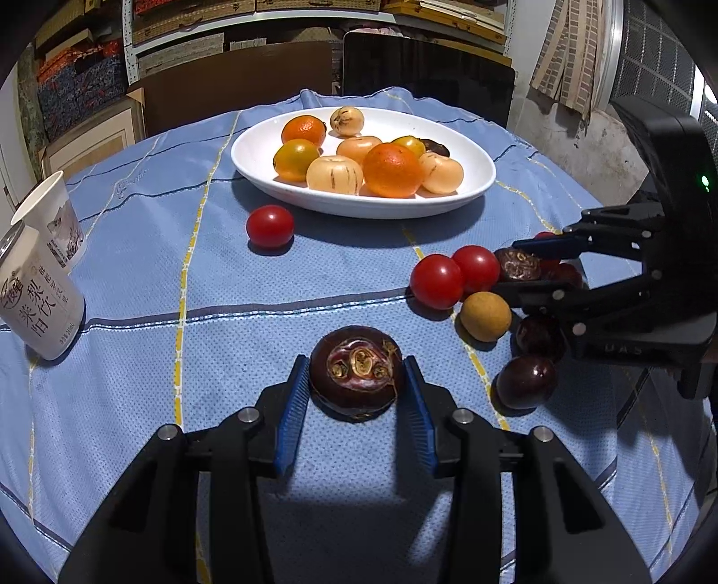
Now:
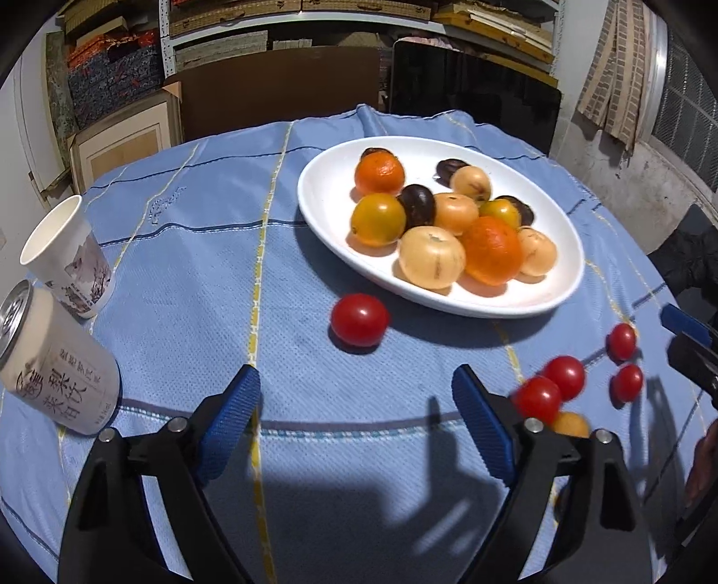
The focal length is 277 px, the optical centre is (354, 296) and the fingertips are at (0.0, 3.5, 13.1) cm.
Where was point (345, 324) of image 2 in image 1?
[256, 229]
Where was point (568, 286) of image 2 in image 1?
[472, 192]
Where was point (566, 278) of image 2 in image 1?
[473, 189]
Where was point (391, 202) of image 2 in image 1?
[307, 144]
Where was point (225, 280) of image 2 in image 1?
[173, 224]
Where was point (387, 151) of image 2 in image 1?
[311, 116]
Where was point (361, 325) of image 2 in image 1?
[269, 227]
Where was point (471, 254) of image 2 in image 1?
[368, 171]
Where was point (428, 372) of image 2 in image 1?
[333, 265]
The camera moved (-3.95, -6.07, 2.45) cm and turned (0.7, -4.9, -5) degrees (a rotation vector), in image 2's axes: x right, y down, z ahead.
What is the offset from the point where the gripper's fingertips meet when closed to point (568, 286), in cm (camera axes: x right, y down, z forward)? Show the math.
Match in image 1: (472, 192)
Lens distortion: too large to triangulate
Depth by eye ~ 14.9 cm
Right of the camera ~ 14.8 cm
Down from the camera ~ -0.7 cm
Offset = (right, down, depth) - fingertips = (14.8, -0.7, 14.9) - (0.0, 3.5, 13.1) = (14.8, -4.2, 1.8) cm
Between the fingers? no
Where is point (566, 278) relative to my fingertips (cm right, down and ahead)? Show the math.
Match in image 1: (473, 189)
Lens distortion: too large to triangulate
Depth by eye ~ 16.4 cm
Right of the camera ~ 16.0 cm
Down from the camera ~ -1.3 cm
Offset = (right, down, depth) - fingertips = (16.0, -1.3, 16.4) - (0.0, 3.5, 13.1) = (16.0, -4.8, 3.3) cm
Between the fingers? no
